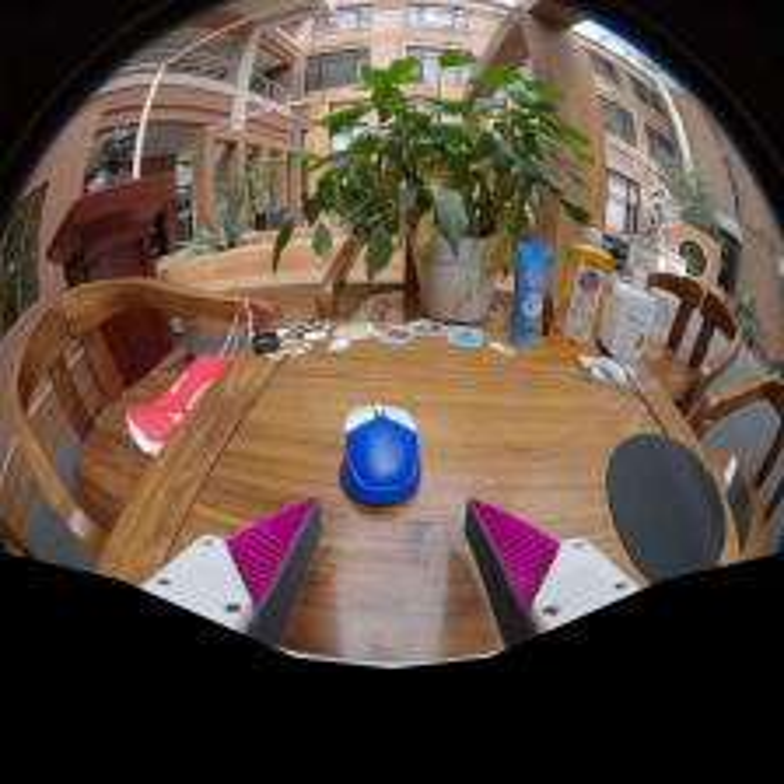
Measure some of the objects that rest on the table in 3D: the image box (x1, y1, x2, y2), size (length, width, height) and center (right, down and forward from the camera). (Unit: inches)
1. blue computer mouse: [340, 406, 420, 504], [3.5, 2.3, 1.6], [-0.4, 1.9, 9.6] in

